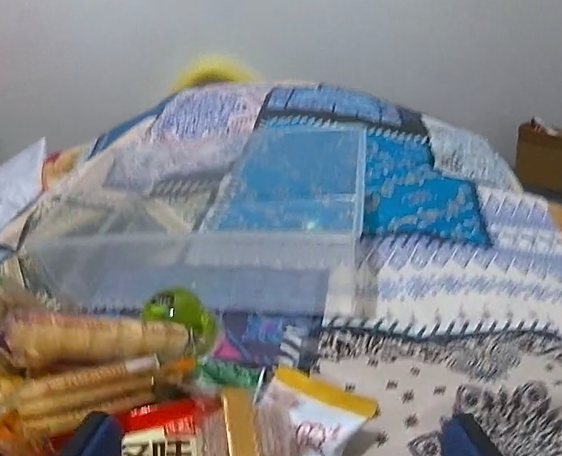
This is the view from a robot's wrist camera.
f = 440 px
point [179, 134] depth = 0.586 m
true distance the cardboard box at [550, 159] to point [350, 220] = 1.080 m
